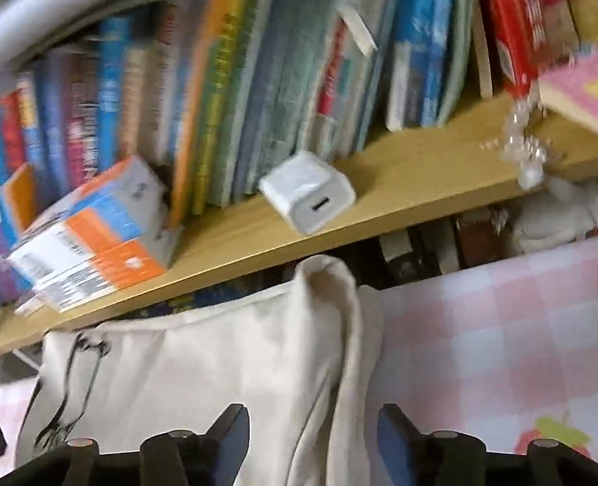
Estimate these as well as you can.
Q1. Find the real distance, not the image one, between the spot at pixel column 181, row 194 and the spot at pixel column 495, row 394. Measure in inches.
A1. 10.0in

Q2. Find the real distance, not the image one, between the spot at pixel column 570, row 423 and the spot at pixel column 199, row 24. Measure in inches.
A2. 11.9in

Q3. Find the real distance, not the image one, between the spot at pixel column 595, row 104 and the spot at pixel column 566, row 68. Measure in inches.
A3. 1.4in

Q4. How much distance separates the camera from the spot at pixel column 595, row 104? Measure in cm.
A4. 17.4cm

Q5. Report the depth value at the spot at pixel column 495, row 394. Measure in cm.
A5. 19.3cm

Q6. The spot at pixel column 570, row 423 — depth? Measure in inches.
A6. 6.5in

